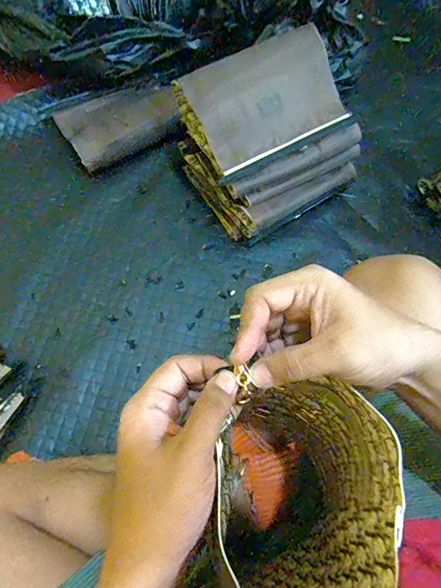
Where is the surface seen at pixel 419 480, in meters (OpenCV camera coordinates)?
(0.197, 0.185, 0.382)

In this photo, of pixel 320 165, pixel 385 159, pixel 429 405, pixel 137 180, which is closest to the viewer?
pixel 429 405

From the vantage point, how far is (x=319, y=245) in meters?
0.705

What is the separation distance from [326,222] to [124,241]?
1.220ft

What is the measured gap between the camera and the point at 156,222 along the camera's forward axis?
2.381ft

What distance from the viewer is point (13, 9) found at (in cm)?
72.2

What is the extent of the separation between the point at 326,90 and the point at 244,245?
0.279 metres

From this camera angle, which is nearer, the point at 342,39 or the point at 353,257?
the point at 353,257

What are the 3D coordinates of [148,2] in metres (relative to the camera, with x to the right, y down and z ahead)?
(-0.148, -0.602, 0.794)

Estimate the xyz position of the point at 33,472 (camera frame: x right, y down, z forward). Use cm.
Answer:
(-17.9, 17.0, 36.7)

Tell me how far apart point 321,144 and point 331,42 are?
0.366 meters

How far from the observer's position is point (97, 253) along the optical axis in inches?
27.55

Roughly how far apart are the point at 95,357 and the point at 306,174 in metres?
0.465

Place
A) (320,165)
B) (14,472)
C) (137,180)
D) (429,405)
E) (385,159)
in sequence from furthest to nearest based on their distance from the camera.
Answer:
1. (385,159)
2. (137,180)
3. (320,165)
4. (14,472)
5. (429,405)

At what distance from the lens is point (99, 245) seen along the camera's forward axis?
0.706 metres

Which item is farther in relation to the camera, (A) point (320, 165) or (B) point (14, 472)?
(A) point (320, 165)

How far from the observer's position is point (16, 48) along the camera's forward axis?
2.530ft

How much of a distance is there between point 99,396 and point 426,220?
69.7cm

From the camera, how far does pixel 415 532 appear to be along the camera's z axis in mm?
348

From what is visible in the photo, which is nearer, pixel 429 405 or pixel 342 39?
pixel 429 405

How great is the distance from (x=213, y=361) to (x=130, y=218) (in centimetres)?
53.3

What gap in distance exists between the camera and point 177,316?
2.109 ft

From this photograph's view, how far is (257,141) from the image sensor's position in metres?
0.606
